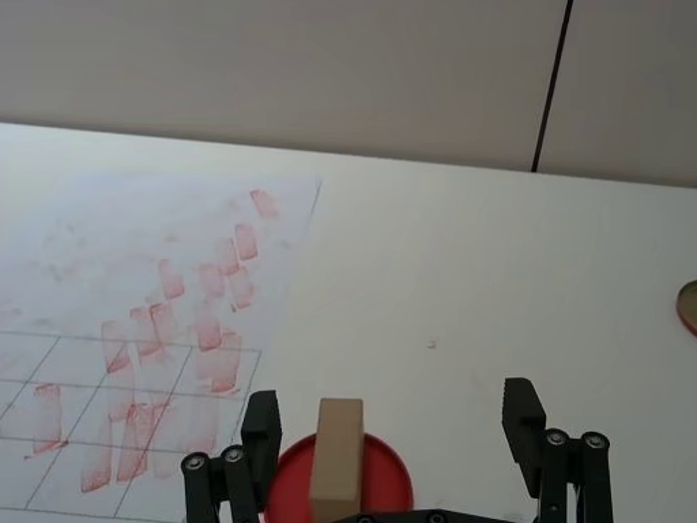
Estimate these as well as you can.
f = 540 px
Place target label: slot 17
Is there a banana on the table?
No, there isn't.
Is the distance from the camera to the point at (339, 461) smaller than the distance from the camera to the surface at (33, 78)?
Yes.
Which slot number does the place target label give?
The label gives slot 17.
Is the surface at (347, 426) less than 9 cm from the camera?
No.
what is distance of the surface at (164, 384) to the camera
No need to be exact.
Approximately 29 cm.
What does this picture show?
A black two-fingered gripper is over a white table with a tan block on a round red object, beside a sheet of paper covered in reddish rectangular marks.
